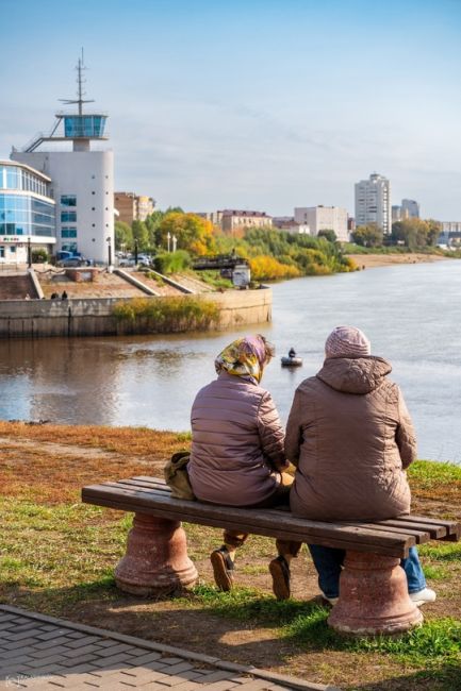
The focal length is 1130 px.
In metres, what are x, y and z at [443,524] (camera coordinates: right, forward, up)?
(1.20, 6.36, -1.01)

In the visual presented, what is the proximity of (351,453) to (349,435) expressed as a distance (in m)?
0.10

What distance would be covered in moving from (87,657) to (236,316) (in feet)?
221

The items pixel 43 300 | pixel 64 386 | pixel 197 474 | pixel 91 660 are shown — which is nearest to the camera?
pixel 91 660

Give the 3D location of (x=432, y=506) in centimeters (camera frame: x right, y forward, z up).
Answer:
(196, 1097, -156)

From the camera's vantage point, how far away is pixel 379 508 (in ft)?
21.1

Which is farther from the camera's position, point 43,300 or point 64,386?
point 43,300

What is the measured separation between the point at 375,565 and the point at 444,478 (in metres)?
6.56

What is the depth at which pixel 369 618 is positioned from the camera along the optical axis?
6250 millimetres

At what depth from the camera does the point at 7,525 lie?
9320 mm

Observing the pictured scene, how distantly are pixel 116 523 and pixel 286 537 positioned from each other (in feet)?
10.9

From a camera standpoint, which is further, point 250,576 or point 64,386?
point 64,386

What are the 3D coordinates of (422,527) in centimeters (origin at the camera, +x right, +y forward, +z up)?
(107, 629, -102)

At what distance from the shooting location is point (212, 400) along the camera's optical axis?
7.07 metres

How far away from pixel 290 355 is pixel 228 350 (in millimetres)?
39168

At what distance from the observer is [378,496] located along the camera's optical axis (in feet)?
21.1

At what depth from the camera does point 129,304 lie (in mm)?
67750

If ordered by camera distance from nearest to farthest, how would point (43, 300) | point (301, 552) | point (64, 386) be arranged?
point (301, 552) → point (64, 386) → point (43, 300)

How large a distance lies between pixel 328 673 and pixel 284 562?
1284 millimetres

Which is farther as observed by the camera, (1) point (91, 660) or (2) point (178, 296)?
(2) point (178, 296)

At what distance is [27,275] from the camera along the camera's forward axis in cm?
7356

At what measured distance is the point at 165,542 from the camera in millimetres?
7461

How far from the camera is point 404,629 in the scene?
6.27 m
